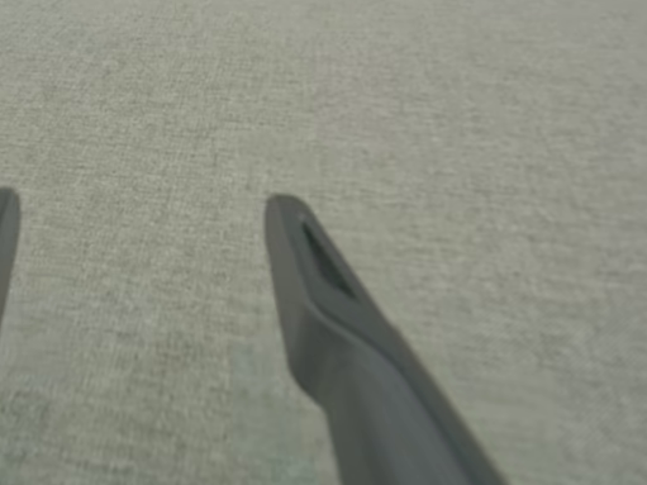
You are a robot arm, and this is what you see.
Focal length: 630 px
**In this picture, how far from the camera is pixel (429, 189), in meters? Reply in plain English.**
The distance between the camera and pixel (429, 189) comes out to 0.176 m.

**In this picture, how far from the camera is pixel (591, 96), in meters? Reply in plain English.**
The distance between the camera and pixel (591, 96) comes out to 0.218 m.

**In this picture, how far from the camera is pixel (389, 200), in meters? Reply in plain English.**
The distance between the camera and pixel (389, 200) comes out to 0.172 m.

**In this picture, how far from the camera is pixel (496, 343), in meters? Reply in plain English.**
The distance between the camera and pixel (496, 343) comes out to 0.145 m.

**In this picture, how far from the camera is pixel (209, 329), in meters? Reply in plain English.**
The distance between the camera and pixel (209, 329) comes out to 0.136 m.

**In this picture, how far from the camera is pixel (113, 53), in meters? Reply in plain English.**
The distance between the camera and pixel (113, 53) comes out to 0.217 m.

